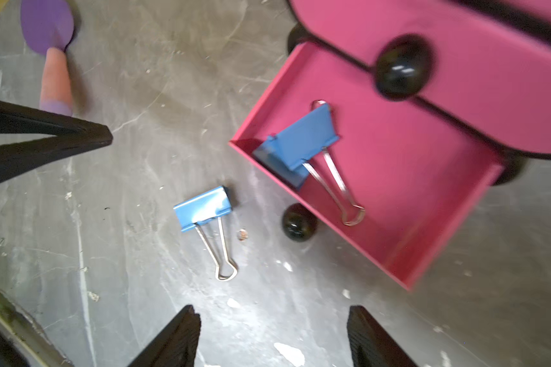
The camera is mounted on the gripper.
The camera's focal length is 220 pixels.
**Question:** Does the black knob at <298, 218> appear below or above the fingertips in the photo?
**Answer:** Above

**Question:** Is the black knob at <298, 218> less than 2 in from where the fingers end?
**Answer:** No

